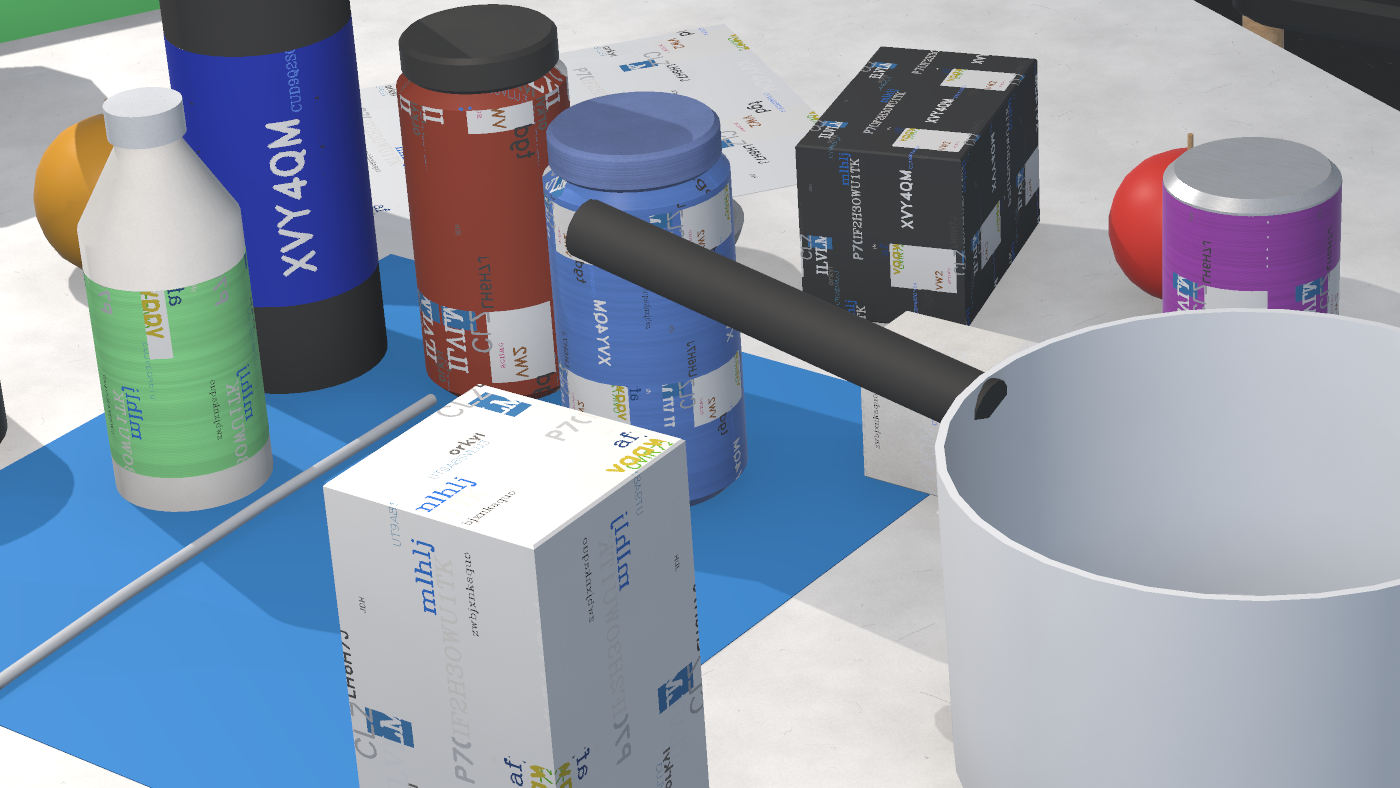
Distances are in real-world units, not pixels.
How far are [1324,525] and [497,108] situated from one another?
36.4 cm

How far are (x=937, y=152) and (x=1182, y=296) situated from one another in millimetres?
170

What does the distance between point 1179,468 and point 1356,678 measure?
0.20m

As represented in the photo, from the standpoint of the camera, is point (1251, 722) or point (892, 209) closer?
point (1251, 722)

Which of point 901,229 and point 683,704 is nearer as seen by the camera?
point 683,704

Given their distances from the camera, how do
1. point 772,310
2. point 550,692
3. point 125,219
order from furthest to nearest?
point 125,219
point 772,310
point 550,692

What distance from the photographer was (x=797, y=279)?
5.034 feet

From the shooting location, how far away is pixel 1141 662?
1.07m

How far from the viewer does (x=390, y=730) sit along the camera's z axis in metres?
0.98

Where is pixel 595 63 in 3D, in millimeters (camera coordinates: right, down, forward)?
(-53, -166, 1775)

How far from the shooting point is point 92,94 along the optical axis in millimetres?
1779

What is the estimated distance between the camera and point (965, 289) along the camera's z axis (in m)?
1.47

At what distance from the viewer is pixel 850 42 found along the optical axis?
1781mm

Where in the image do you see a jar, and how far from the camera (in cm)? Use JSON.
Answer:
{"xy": [625, 322], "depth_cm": 131.1}

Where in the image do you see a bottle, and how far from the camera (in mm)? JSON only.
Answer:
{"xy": [172, 316], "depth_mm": 1339}

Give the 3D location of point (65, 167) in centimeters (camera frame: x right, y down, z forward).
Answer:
(-27.7, -9.9, 154.1)

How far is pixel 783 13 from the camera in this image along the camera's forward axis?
1.82 meters

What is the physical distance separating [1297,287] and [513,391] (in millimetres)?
327

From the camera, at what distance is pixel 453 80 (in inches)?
54.19
